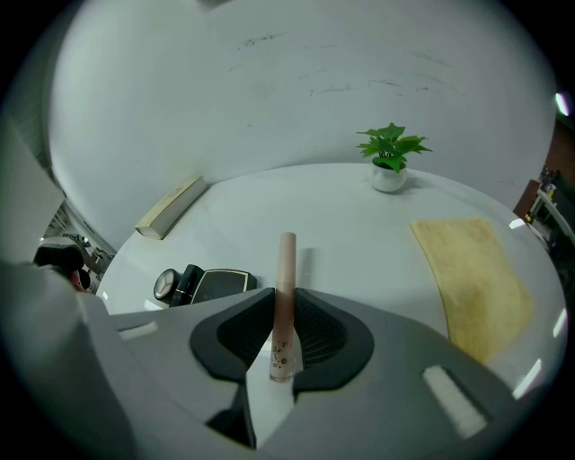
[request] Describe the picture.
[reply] A gripper holds a slim pink tube above a white table with a small potted plant, a yellow cloth, a box-like item and some dark objects on it.
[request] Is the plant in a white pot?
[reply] Yes, it is.
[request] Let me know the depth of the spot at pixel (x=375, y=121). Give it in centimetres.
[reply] 24.0 cm
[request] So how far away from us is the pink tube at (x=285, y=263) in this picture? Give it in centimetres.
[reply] 12.1 cm
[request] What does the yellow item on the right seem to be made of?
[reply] Cloth or fabric
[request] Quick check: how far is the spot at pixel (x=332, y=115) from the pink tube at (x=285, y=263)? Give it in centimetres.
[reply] 33.0 cm
